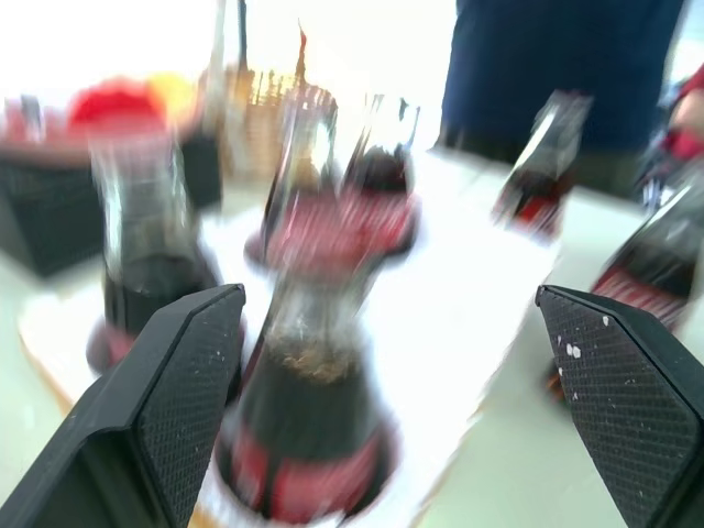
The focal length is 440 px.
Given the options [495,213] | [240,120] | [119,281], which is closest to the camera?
[119,281]

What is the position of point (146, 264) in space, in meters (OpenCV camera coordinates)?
(-0.083, -0.001, 0.174)

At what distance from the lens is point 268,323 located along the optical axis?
0.13 metres

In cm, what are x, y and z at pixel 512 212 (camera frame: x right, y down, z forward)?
(12.8, -4.3, 34.7)

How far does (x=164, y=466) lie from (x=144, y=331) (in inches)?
0.86

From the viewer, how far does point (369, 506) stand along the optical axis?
0.497 ft

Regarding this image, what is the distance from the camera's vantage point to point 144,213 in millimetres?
167

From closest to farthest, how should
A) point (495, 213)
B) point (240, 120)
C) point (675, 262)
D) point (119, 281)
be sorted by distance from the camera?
point (119, 281) < point (675, 262) < point (495, 213) < point (240, 120)

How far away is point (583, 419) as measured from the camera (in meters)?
0.08

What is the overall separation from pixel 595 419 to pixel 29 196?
0.41 m

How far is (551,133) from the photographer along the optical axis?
12.72 inches

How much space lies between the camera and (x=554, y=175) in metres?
0.33

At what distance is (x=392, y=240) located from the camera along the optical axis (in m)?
0.31

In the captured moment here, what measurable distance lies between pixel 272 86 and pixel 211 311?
510mm

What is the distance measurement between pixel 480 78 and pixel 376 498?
846mm

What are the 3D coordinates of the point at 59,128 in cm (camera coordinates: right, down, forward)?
(-25.4, -12.1, 37.4)

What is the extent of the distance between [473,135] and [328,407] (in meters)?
0.83

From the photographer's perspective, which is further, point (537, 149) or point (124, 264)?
point (537, 149)

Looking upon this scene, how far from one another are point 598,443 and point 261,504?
0.11 m

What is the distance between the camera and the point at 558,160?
1.068 feet

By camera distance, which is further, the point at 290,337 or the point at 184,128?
the point at 184,128

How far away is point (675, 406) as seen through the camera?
6.0 cm

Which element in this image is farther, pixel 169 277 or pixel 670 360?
pixel 169 277
